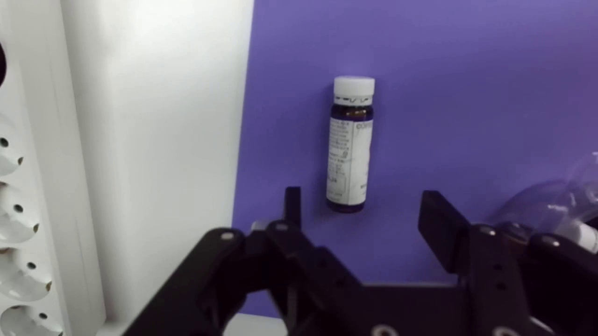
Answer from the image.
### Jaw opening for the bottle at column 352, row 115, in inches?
0.9

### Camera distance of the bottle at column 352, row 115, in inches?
7.2

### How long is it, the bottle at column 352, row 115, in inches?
3.1

